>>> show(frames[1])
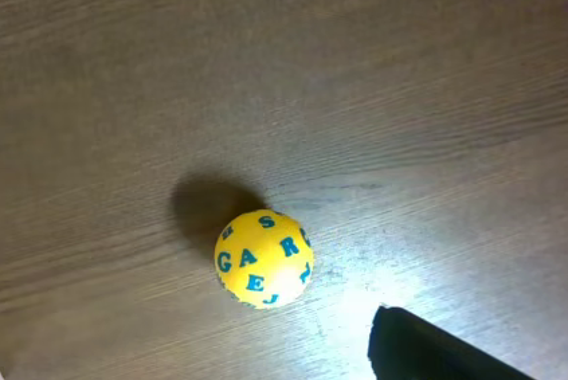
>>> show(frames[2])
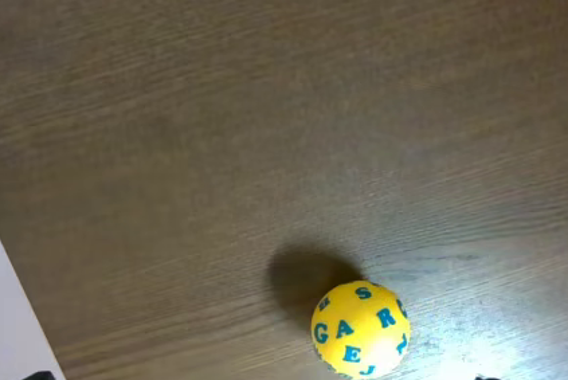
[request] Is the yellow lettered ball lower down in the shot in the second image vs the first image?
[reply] yes
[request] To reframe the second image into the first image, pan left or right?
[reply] right
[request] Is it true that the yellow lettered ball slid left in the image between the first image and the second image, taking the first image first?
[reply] no
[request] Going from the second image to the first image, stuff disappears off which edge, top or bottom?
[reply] top
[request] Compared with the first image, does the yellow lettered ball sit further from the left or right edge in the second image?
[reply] left
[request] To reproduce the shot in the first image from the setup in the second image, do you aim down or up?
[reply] down
